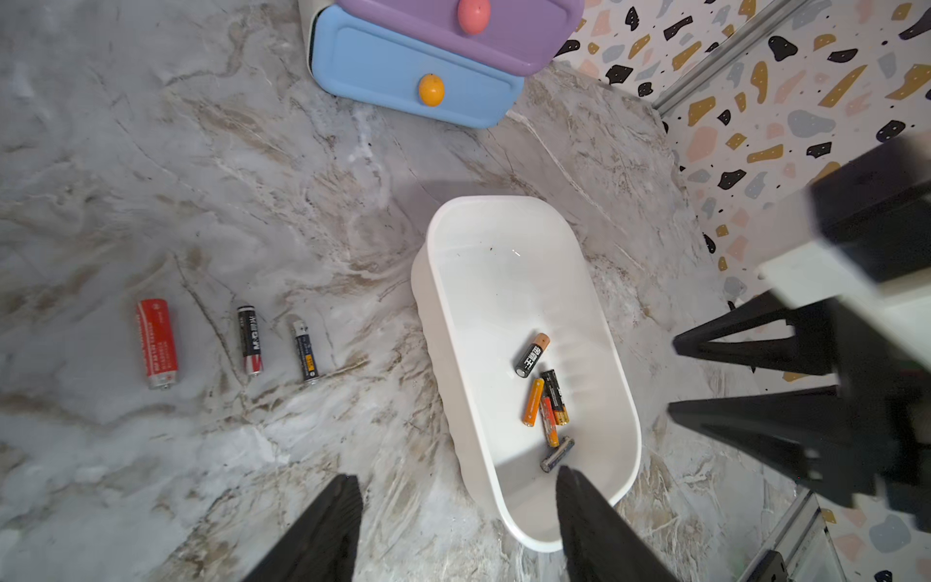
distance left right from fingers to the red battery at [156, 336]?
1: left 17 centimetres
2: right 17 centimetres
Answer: 1
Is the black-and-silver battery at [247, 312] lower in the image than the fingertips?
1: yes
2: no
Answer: 2
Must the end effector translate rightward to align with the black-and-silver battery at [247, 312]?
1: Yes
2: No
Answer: 2
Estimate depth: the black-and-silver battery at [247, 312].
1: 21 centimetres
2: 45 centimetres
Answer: 1
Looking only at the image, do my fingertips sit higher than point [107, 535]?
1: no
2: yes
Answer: 2
